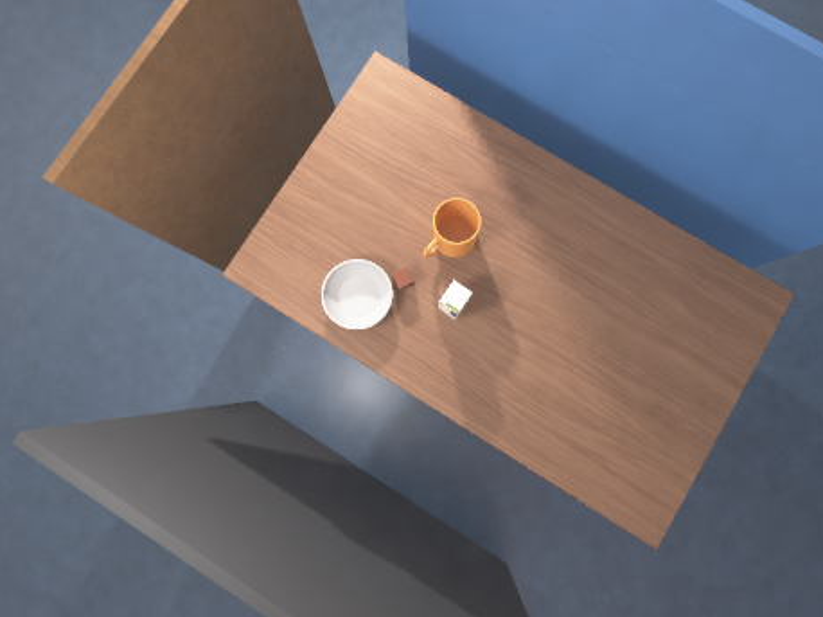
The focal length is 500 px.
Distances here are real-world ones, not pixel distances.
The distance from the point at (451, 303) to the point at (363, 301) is 7in.
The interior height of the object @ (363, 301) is 1in.
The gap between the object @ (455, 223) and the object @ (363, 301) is 3in.
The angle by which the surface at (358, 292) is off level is 0°.
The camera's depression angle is 82°.
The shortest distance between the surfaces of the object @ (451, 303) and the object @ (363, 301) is 3in.
